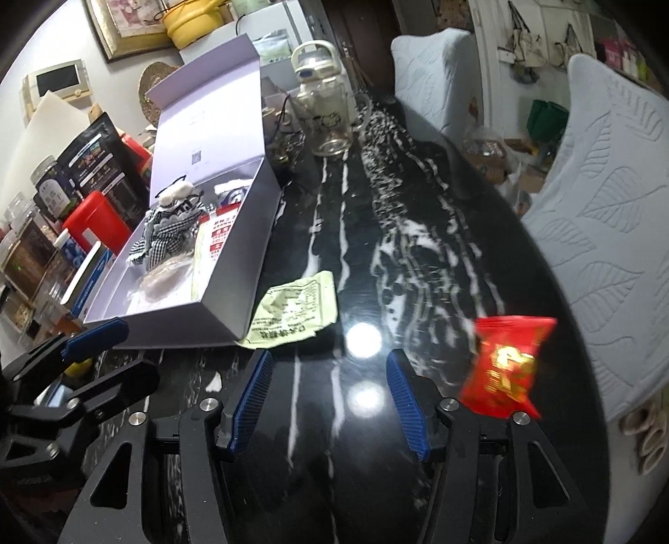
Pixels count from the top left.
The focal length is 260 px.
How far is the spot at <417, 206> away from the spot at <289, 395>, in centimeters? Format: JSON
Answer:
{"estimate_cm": 20.8}
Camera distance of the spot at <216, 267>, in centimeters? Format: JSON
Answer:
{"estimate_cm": 17.3}
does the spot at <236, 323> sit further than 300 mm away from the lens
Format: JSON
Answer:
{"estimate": false}
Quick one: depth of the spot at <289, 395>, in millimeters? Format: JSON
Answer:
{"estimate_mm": 159}
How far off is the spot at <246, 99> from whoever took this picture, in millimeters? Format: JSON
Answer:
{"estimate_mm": 290}
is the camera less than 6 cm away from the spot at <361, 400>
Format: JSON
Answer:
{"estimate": false}
